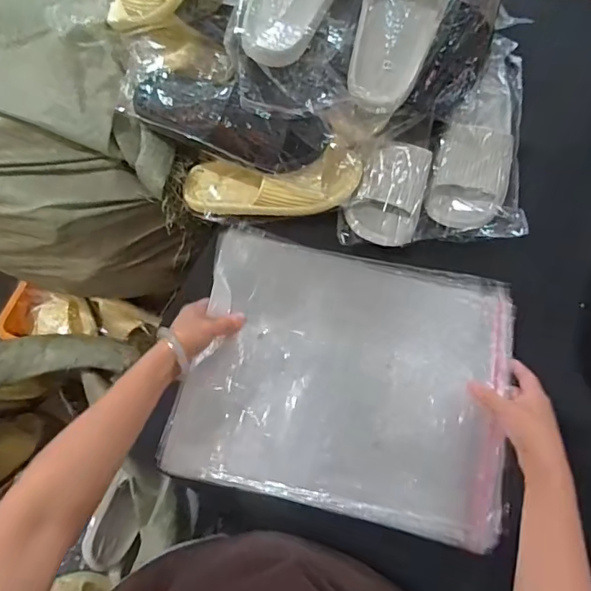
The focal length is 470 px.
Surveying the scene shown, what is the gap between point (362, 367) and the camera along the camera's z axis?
0.602 metres

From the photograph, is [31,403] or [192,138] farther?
[31,403]

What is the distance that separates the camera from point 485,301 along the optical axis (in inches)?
24.32

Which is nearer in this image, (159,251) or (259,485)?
(259,485)

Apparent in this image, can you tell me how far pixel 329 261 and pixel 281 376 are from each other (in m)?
0.161

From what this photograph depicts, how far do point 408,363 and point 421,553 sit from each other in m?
0.220

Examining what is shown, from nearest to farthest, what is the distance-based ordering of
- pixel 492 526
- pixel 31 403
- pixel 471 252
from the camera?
pixel 492 526 → pixel 471 252 → pixel 31 403

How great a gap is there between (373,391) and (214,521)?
45.0cm

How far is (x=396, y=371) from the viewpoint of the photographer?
60.2 centimetres

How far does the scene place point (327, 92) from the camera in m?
0.576

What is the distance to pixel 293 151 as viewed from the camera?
598mm

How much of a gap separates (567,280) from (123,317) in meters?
0.821

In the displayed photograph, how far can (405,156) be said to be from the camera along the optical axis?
0.634 meters

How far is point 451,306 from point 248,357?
0.884ft

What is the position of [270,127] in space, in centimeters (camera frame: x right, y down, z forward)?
(-3.2, -21.5, 58.4)

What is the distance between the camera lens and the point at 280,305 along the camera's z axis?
61.3cm

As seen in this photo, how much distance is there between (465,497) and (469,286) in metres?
0.253

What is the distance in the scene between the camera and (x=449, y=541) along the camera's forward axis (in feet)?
1.810

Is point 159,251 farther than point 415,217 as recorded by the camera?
Yes

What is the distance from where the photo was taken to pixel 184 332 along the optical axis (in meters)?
0.549

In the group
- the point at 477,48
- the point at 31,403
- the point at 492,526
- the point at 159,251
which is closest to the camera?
the point at 492,526

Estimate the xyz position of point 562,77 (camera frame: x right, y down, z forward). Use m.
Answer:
(0.440, -0.360, 0.754)

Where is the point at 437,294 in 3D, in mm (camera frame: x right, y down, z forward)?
(186, -2, 617)
